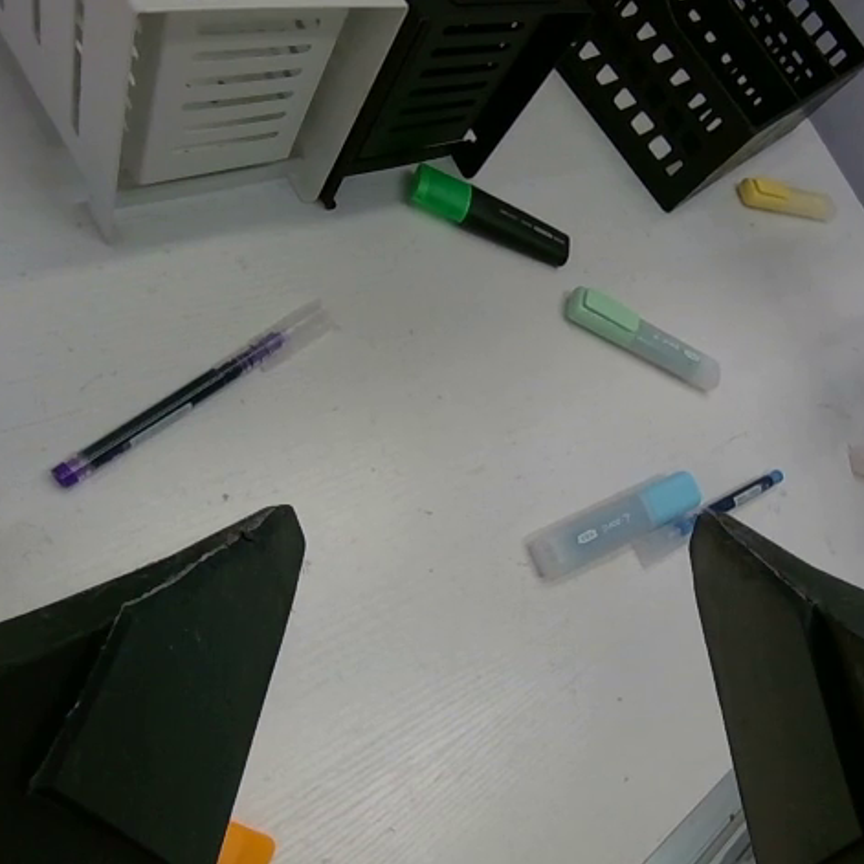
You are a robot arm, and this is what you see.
Operator: Is a leftward move in the image the correct choice for getting from the blue highlighter near <615, 525> to the blue pen near <747, 490>?
Robot: no
Operator: Putting the blue pen near <747, 490> into the spot the blue highlighter near <615, 525> currently occupies means moving it which way in the image, right or left?
Robot: left
